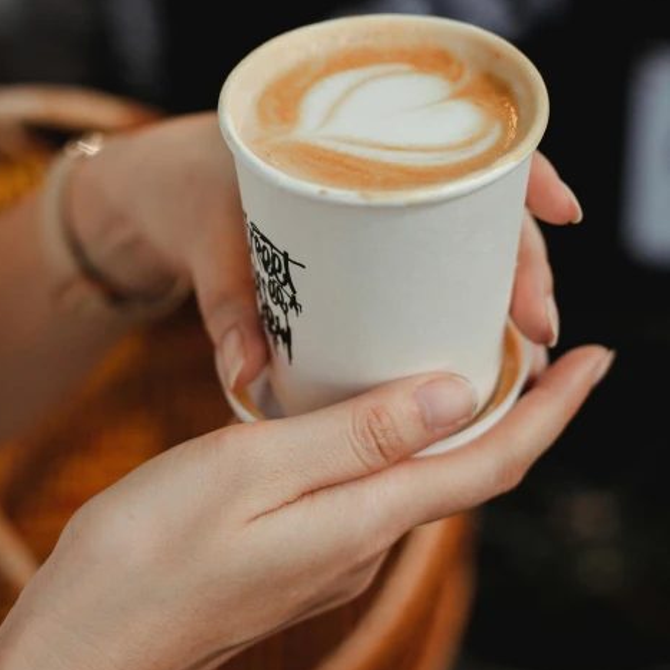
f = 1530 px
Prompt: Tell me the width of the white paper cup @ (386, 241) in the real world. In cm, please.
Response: 9.0

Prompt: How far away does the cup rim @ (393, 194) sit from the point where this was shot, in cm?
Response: 34.0

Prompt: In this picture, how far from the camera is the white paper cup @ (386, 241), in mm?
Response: 348

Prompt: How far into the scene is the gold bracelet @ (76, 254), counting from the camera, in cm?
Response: 49.7

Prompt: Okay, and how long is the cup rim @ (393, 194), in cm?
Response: 7.3

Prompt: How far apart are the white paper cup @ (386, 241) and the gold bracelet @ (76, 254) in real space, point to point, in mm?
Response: 175

